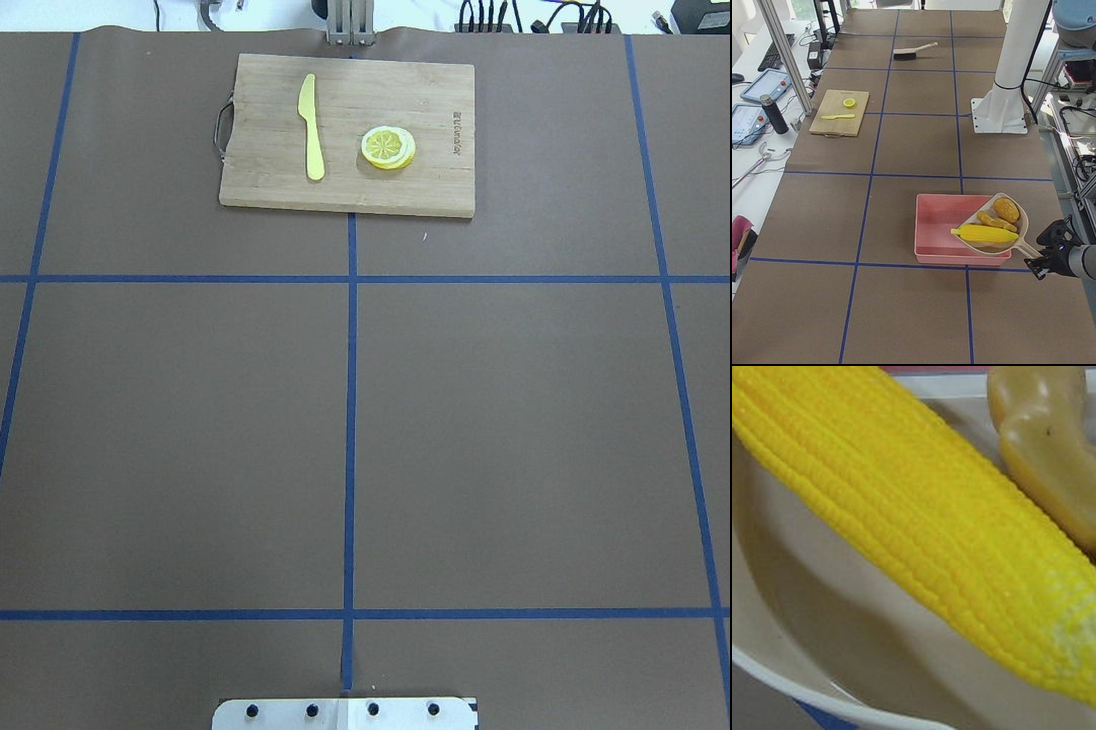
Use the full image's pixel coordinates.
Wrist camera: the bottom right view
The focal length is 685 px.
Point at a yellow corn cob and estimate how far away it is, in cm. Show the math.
Position in the image: (934, 519)
Opposite edges: (887, 574), (987, 461)
Span in the image = √((987 - 887)² + (574 - 461)²) = 151 px
Physical span ≈ 3.9 cm
Distance from the camera = focal length × physical span / span in the image = 685 × 3.9 / 151 = 17.7 cm
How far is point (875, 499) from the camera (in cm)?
17.3
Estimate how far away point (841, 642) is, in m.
0.191
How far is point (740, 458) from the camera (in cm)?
19.7
